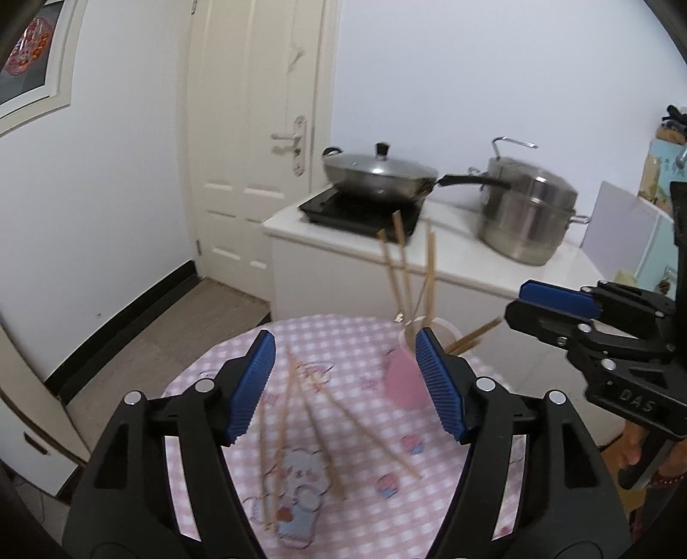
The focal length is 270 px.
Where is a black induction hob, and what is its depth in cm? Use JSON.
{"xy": [361, 216], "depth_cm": 61.6}
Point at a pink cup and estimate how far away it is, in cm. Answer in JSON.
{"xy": [404, 383], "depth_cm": 30.0}
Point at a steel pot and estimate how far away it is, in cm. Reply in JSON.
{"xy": [378, 177], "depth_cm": 57.5}
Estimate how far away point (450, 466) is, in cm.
24.4
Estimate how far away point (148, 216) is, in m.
1.21
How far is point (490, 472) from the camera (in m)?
0.04
